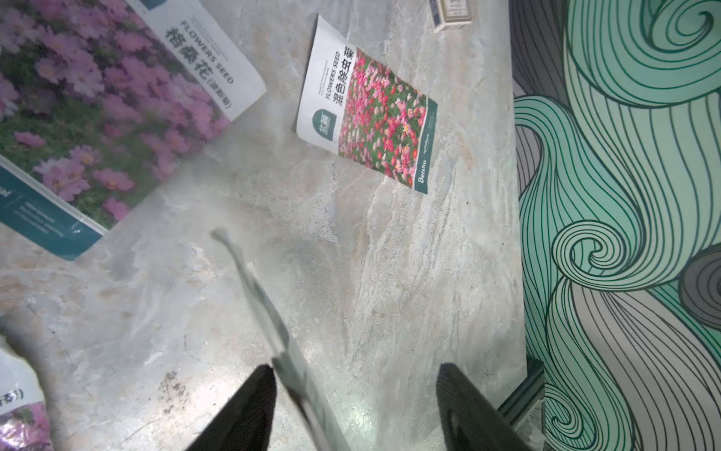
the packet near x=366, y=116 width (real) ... 10.6 cm
